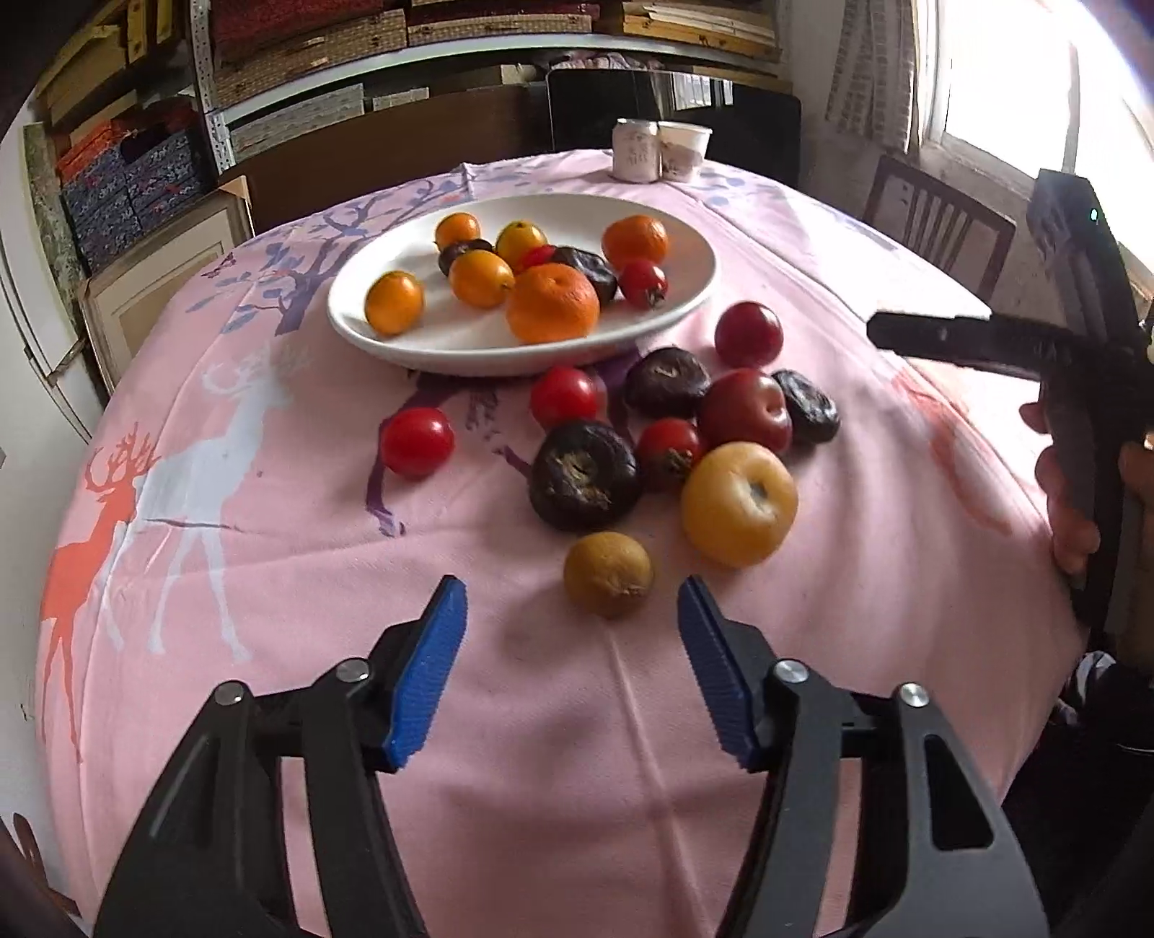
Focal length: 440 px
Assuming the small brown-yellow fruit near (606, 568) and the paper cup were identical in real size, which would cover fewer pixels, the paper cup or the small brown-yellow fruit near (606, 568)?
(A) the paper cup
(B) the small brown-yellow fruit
A
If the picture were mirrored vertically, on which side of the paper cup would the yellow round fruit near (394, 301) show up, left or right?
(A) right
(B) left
B
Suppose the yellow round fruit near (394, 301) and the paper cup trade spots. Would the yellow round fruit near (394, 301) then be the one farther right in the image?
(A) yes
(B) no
A
